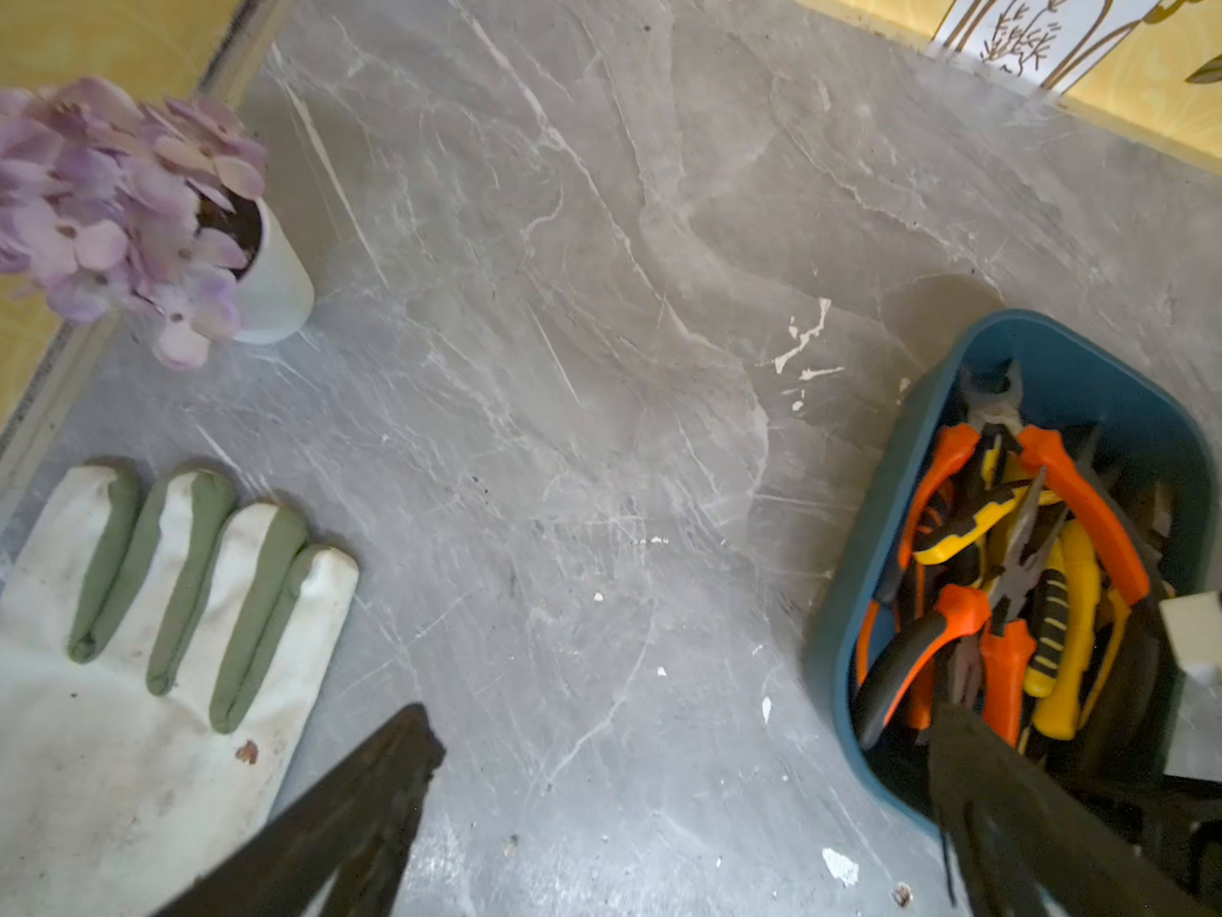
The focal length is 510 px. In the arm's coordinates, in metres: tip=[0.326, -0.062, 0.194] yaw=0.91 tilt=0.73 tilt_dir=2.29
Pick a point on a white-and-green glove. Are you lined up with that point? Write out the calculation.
White-and-green glove: pixel (98, 674)
Where the gripper would land if it went straight down: (619, 635)
Offset right in the image ≈ -0.232 m
Offset up in the image ≈ -0.011 m
Image right, in the arm's axes = (cos(yaw), sin(yaw)) = (cos(0.91), sin(0.91)) = (0.614, 0.790)
Image up, in the arm's axes = (-sin(yaw), cos(yaw)) = (-0.790, 0.614)
Move = offset right × image right + offset up × image up = -0.232 × (0.614, 0.790) + (-0.011) × (-0.790, 0.614) = (-0.134, -0.190) m
Target = tip + move = (0.326, -0.062) + (-0.134, -0.190) = (0.192, -0.252) m
Distance to move = √((-0.134)² + (-0.190)²) = 0.232 m
Lined up (within 0.02 m)? 0.232 ≥ 0.02, so no
